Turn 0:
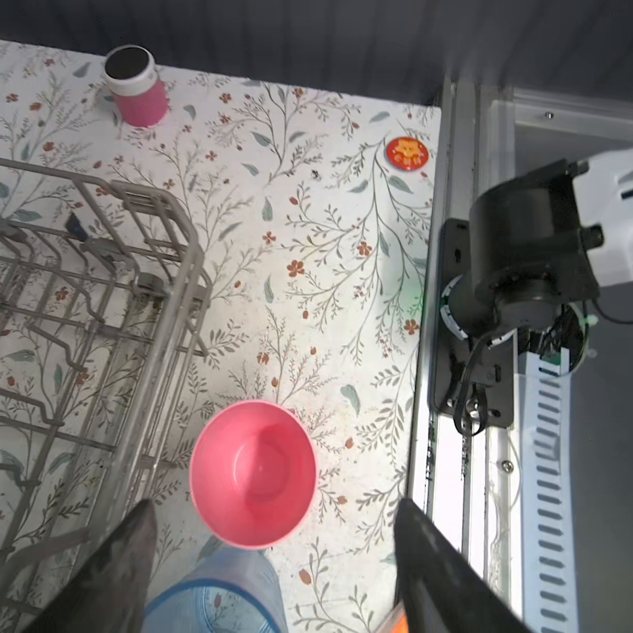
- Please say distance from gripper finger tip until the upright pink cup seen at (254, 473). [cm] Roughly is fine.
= 23
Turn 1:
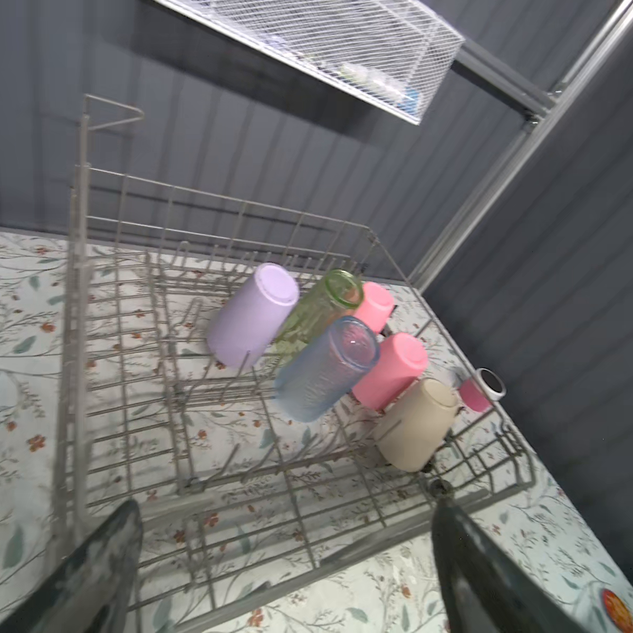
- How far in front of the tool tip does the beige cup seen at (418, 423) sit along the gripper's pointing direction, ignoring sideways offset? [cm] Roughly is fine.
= 28
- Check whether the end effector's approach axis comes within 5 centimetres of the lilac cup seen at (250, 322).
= Nope
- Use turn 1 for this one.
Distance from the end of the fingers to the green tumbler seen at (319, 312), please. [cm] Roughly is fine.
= 38
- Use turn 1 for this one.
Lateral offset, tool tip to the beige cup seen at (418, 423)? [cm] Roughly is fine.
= right: 17
